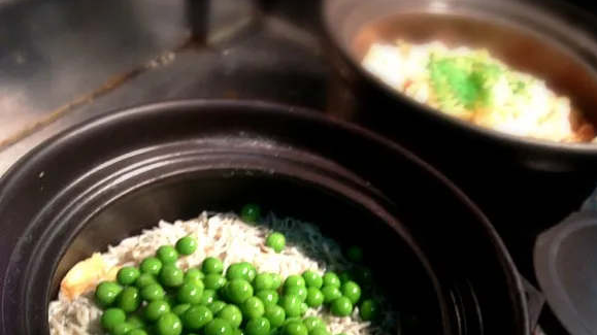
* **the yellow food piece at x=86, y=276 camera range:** 37.5 cm
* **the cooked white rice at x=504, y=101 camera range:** 42.7 cm
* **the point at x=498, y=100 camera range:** 42.5 cm
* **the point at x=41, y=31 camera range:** 42.1 cm
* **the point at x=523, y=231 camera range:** 41.5 cm
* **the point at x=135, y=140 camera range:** 37.3 cm
